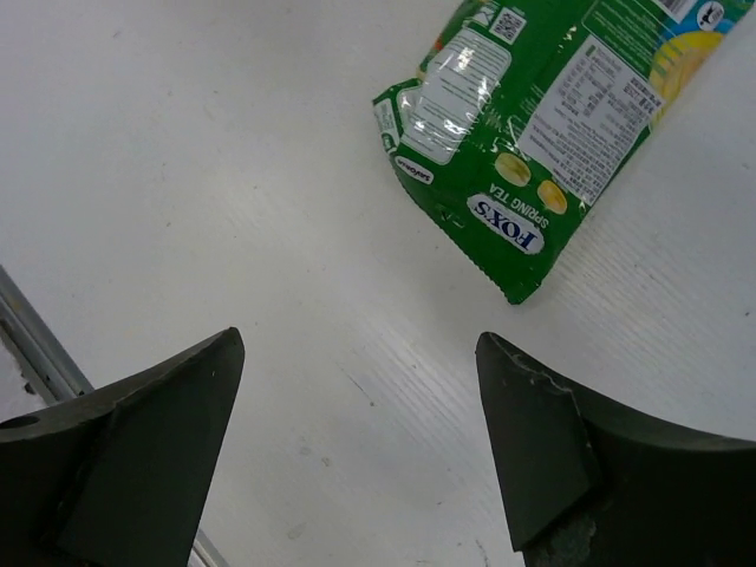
would 23 centimeters of forward travel leave the gripper short of the green bag at pixel (532, 131)
Return a boolean. -> False
Is the green bag at pixel (532, 131) positioned to the left or right of the gripper in this frame? -> Right.
